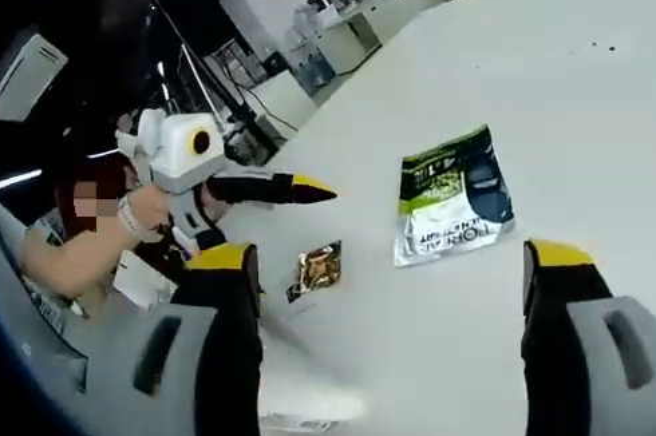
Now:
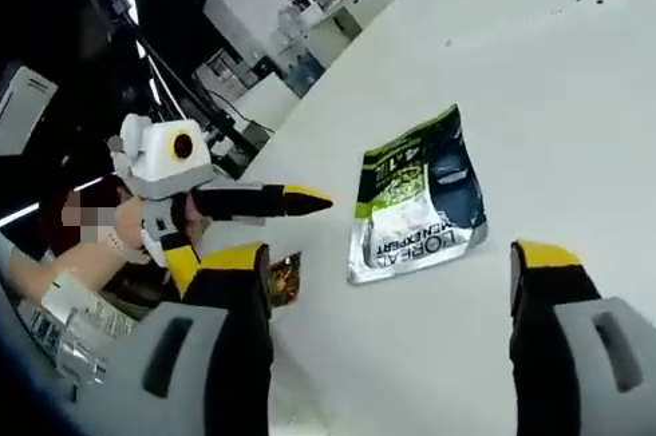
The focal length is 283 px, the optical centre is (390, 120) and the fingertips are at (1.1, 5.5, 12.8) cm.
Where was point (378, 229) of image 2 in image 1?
[420, 222]
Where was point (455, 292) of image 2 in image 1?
[487, 276]
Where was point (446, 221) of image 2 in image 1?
[481, 217]
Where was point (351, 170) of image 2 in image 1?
[391, 173]
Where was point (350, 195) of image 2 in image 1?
[392, 194]
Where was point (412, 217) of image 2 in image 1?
[451, 213]
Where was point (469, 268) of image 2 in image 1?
[499, 252]
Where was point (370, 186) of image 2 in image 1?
[410, 187]
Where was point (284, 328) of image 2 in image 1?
[325, 310]
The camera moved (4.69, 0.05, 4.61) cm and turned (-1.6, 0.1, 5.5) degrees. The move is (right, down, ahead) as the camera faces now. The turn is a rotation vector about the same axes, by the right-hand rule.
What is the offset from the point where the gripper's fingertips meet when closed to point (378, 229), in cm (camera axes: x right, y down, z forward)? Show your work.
Same point in image 1: (420, 222)
Lens distortion: too large to triangulate
Depth by eye: about 21.9 cm
Right of the camera: about -1.0 cm
Down from the camera: about 8.9 cm
From the fingertips = (right, down, depth) - fingertips = (-1.0, 8.9, 21.9) - (1.1, 5.5, 12.8) = (-2.1, 3.4, 9.1) cm
Between the fingers? no
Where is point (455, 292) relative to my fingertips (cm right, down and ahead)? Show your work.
Same point in image 1: (487, 276)
Lens distortion: too large to triangulate
Depth by eye: about 13.9 cm
Right of the camera: about 3.8 cm
Down from the camera: about 10.0 cm
From the fingertips = (right, down, depth) - fingertips = (3.8, 10.0, 13.9) - (1.1, 5.5, 12.8) = (2.7, 4.5, 1.1) cm
Between the fingers? no
